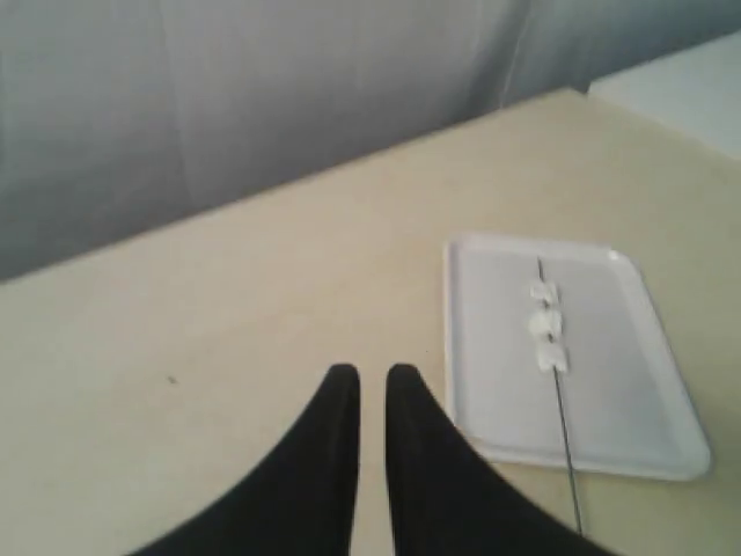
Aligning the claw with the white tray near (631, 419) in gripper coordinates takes 20.2 cm right and 20.7 cm down.
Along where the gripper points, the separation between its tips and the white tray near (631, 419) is 27.2 cm.
